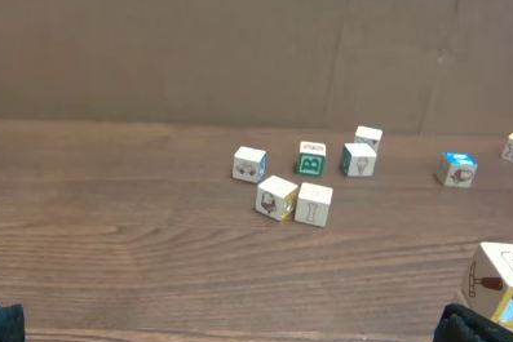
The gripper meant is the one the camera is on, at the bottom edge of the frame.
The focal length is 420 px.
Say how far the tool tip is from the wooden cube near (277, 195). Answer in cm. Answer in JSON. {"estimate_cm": 31.5}
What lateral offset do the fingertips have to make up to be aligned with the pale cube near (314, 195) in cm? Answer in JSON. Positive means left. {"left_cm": -10.0}
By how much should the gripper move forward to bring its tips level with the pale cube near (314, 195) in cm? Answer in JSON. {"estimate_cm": 28.5}
